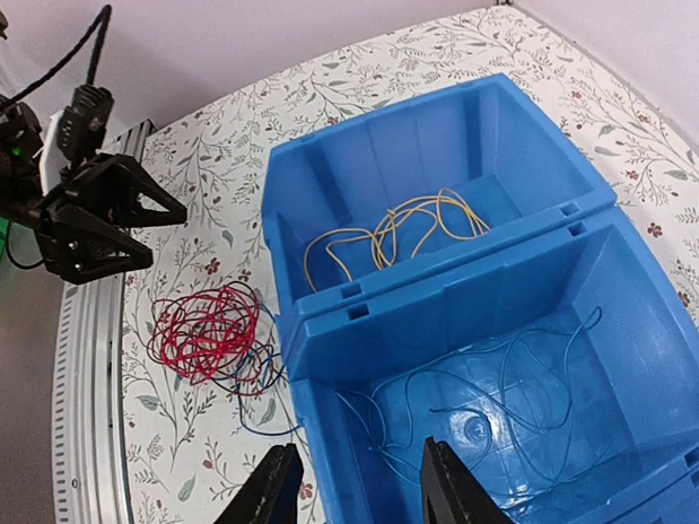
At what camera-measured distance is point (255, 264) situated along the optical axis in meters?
0.383

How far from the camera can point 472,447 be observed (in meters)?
0.245

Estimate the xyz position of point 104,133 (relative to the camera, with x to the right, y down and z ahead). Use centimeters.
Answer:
(-18.8, -9.8, 24.4)

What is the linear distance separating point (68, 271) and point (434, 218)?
0.318m

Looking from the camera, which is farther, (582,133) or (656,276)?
(582,133)

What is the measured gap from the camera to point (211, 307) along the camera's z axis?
0.371 meters

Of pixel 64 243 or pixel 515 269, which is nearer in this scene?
pixel 515 269

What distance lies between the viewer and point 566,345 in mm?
263

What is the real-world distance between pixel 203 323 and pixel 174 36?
502mm

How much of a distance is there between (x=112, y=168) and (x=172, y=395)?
0.709 ft

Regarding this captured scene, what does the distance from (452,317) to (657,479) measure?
15.3 cm

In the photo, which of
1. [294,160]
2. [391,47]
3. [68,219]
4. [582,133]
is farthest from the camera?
[391,47]

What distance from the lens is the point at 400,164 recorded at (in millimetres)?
325

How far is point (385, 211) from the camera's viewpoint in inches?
14.43

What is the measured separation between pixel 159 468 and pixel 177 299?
0.177m

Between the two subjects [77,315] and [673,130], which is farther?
[77,315]

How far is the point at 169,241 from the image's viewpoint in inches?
17.28

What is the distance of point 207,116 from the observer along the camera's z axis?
57.1 cm

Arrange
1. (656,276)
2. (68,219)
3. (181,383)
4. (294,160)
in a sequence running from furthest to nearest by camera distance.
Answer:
(181,383)
(294,160)
(68,219)
(656,276)

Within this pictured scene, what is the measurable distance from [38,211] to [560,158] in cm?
37.2

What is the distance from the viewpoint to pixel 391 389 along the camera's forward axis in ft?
0.933

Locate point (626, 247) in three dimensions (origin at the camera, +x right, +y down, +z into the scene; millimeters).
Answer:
(160, -8, 184)

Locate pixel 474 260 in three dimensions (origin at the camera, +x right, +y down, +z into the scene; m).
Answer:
(0.068, -0.001, 0.201)
